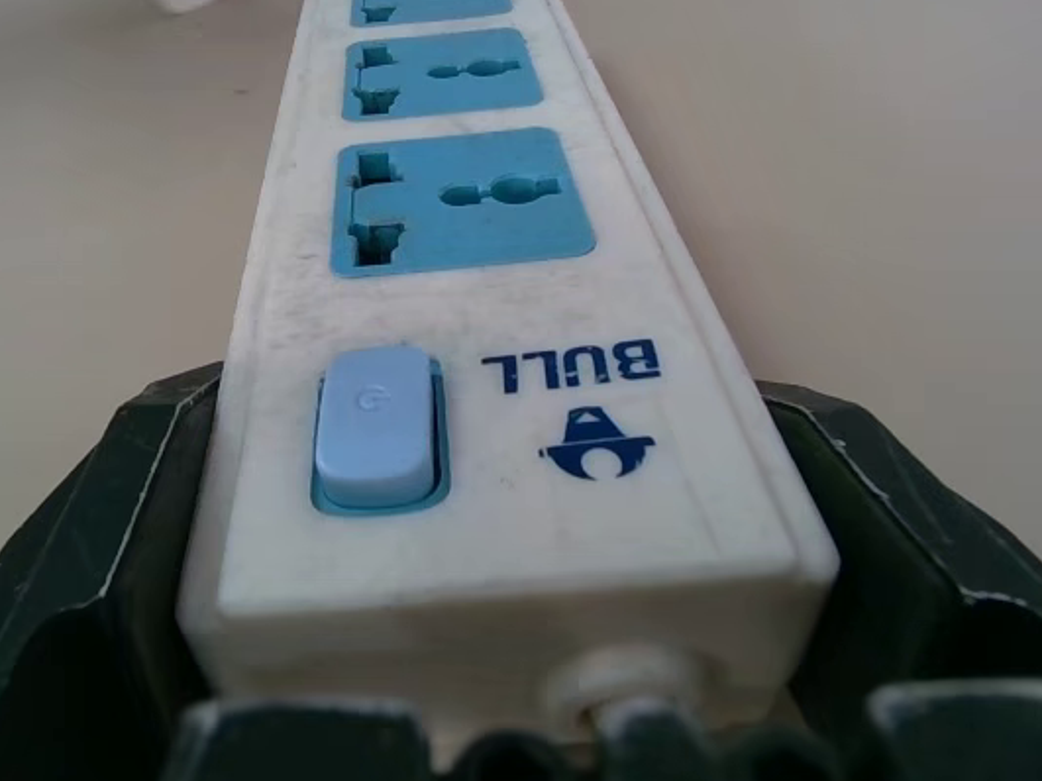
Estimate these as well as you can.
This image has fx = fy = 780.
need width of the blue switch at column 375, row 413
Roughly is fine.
Approximately 1 centimeter.
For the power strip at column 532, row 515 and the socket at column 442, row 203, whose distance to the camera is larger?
The socket.
